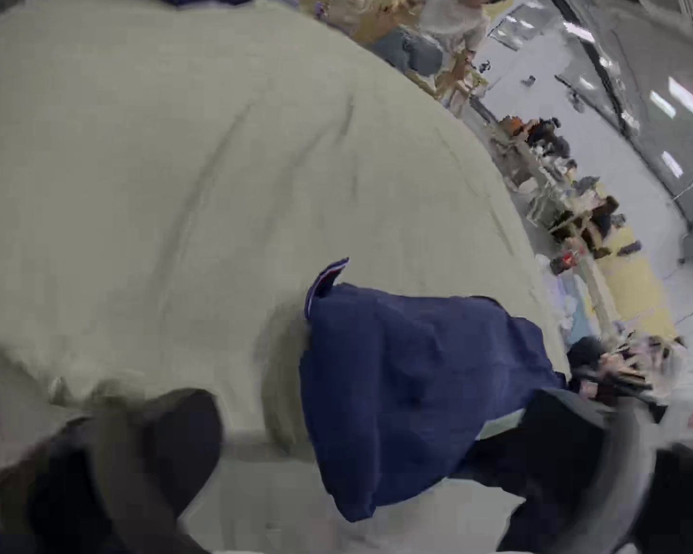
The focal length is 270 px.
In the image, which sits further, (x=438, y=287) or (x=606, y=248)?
(x=606, y=248)

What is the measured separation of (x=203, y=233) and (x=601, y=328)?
10.108 ft

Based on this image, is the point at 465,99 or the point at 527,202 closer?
the point at 465,99

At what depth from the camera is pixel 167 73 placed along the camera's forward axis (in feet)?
0.83

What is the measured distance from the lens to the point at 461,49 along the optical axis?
1.12 metres

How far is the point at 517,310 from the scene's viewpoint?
0.48 m

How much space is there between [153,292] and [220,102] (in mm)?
264

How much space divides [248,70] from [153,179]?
288 mm

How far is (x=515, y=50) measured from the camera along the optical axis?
453.6cm

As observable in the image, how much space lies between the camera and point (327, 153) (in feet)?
1.16

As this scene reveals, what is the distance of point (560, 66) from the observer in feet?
13.97

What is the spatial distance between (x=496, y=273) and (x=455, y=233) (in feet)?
0.44

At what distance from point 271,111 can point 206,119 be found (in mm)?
102

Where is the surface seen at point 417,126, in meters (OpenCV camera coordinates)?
(0.180, -0.394, 0.620)

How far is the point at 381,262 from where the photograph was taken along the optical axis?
317mm

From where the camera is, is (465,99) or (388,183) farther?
(465,99)

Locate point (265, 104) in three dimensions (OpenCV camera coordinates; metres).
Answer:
(-0.122, -0.245, 0.329)

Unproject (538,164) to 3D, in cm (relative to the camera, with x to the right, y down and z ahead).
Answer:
(275.9, -160.9, 305.2)

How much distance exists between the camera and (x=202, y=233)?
0.694 ft

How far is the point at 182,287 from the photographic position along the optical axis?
185 mm

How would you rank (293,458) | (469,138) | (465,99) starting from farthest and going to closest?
(465,99), (469,138), (293,458)

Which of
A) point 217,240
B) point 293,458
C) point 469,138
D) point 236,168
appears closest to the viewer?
point 293,458

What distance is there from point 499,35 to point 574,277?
713.3cm
